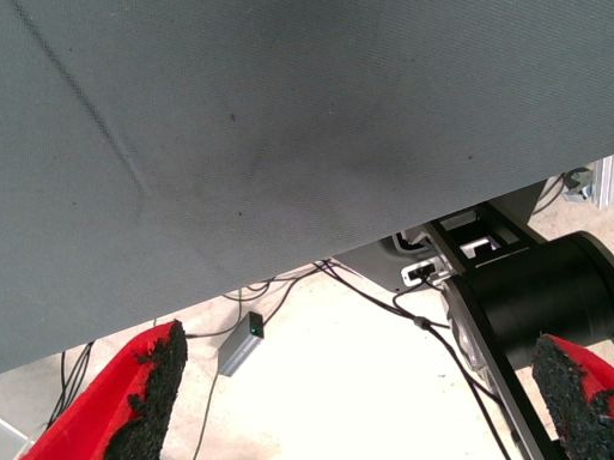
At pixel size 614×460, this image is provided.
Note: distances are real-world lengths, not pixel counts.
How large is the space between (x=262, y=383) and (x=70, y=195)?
1.545 m

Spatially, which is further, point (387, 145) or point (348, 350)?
point (348, 350)

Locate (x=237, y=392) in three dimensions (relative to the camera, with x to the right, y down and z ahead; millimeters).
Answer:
(-246, 575, 1646)

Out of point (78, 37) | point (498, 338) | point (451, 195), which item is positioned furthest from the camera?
point (498, 338)

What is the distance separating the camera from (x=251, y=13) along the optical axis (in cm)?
16.3

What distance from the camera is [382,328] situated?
154.2 cm

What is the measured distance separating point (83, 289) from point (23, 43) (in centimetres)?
11.2

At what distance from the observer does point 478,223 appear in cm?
80.7

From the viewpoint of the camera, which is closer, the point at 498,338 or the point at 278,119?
the point at 278,119

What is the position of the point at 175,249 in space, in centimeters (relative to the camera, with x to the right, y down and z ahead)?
(-6.1, 0.9, 21.6)

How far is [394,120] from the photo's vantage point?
19.3cm

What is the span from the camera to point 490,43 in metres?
0.180

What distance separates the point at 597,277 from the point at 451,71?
391 mm

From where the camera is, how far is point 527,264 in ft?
1.656

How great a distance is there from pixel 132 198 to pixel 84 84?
49 mm

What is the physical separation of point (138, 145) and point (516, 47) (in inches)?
6.10

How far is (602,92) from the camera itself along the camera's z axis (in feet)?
0.649

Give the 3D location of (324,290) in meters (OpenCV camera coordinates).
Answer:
(0.055, 0.184, 1.419)

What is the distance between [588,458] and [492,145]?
154 millimetres

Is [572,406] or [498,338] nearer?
[572,406]

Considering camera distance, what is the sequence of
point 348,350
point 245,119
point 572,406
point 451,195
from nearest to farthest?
1. point 572,406
2. point 245,119
3. point 451,195
4. point 348,350

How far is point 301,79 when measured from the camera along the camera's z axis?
17.9cm

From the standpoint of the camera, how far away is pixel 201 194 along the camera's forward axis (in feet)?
0.662
